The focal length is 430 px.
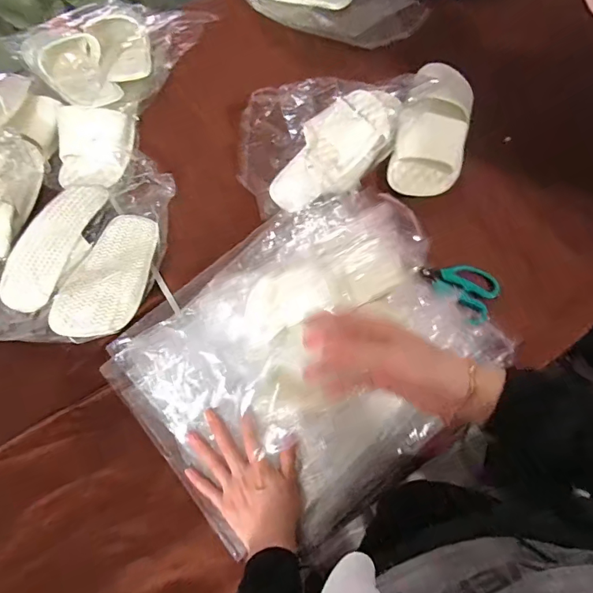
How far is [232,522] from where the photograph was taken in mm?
505

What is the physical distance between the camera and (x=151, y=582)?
1.635 feet

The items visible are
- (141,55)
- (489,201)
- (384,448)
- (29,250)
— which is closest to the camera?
(384,448)

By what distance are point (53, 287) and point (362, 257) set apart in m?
0.439

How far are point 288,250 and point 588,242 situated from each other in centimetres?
48.7

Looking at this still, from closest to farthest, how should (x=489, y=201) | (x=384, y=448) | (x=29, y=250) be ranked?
(x=384, y=448) → (x=29, y=250) → (x=489, y=201)

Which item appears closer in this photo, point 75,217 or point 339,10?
point 75,217

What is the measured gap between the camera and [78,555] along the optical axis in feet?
1.635

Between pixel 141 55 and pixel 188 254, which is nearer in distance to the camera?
pixel 188 254

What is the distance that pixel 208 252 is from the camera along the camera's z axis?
2.195 ft

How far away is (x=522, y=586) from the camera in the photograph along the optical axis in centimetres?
25.2

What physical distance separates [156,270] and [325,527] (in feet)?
1.379

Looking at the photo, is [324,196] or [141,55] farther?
[141,55]

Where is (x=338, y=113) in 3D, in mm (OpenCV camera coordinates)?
(65, -282, 655)

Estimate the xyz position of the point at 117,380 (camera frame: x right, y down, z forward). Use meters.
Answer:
(-0.234, 0.110, 0.560)

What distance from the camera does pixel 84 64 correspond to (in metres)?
0.755

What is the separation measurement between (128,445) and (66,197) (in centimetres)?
40.2

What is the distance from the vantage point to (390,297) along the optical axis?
24.29 inches

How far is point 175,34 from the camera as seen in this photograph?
768 millimetres

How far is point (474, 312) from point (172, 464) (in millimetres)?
459

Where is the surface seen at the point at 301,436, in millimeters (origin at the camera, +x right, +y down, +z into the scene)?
(6, 177, 543)

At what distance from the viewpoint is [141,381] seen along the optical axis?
1.815ft

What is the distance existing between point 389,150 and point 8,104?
61.2cm
